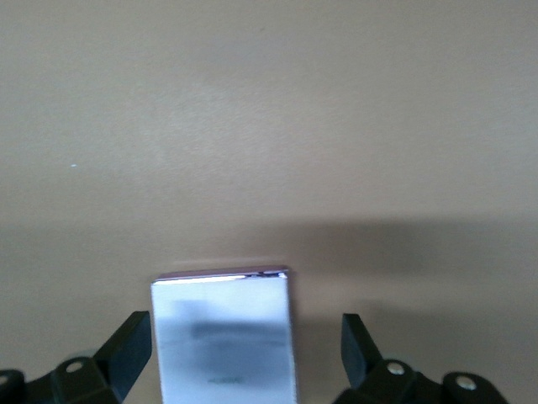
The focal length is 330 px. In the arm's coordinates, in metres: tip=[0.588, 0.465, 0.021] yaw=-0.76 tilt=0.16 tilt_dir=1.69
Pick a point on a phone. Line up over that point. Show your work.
Phone: at (223, 320)
Spot straight below the gripper: (256, 306)
Offset right in the image ≈ -0.019 m
Offset up in the image ≈ -0.009 m
Image right, in the arm's axes = (cos(yaw), sin(yaw)) = (cos(-0.76), sin(-0.76)) = (0.725, -0.689)
Image up, in the arm's axes = (-sin(yaw), cos(yaw)) = (0.689, 0.725)
Move = offset right · image right + offset up · image up = -0.019 · (0.725, -0.689) + (-0.009) · (0.689, 0.725) = (-0.020, 0.007) m
Target = tip + move = (0.588, 0.465) + (-0.020, 0.007) = (0.568, 0.472) m
Length of the move = √((-0.020)² + 0.007²) = 0.021 m
Lined up before moving (within 0.02 m)? 0.021 ≥ 0.02, so no
